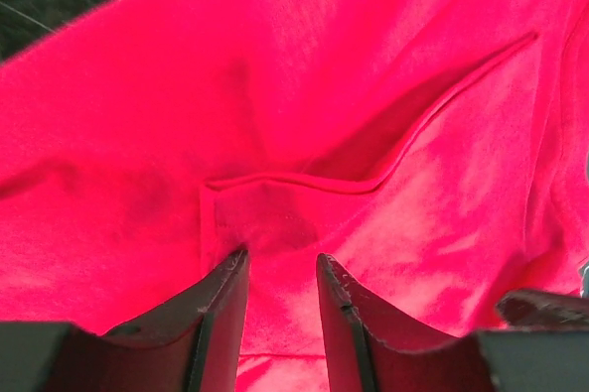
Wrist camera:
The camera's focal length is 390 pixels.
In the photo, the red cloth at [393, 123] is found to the right of the gripper.
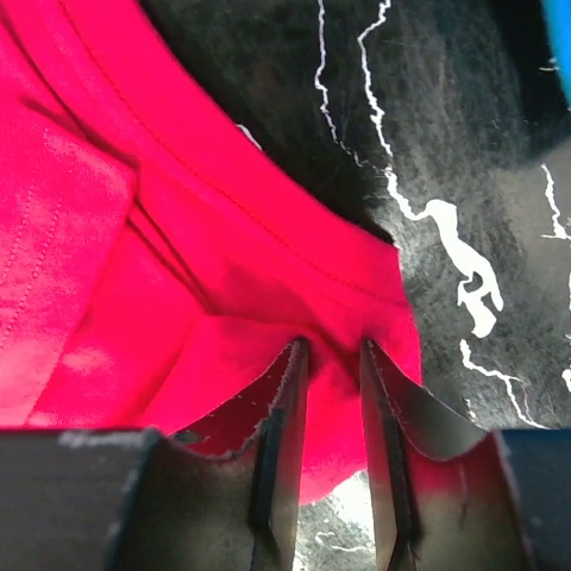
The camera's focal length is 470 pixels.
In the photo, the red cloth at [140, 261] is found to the left of the gripper.
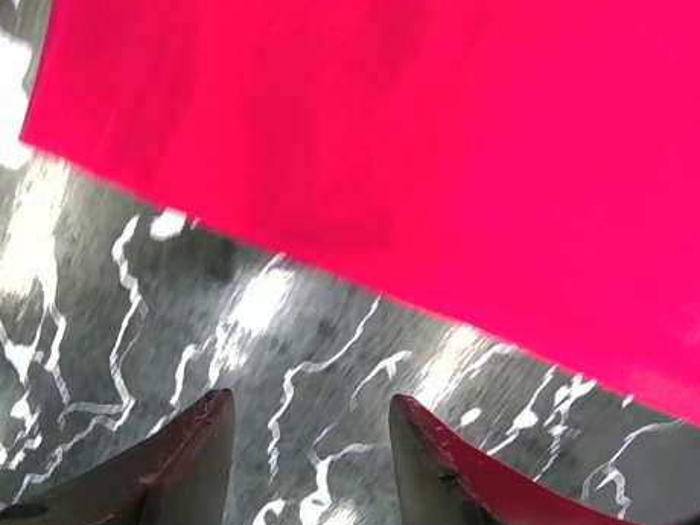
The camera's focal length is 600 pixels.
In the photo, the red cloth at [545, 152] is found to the right of the gripper.
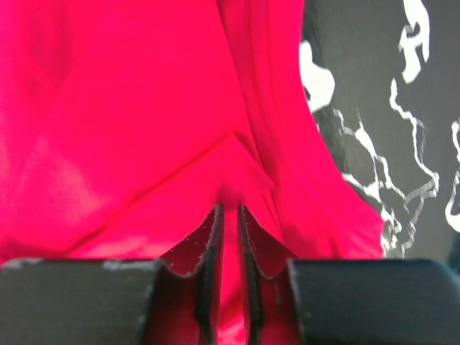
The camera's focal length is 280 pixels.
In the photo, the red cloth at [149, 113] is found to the left of the gripper.
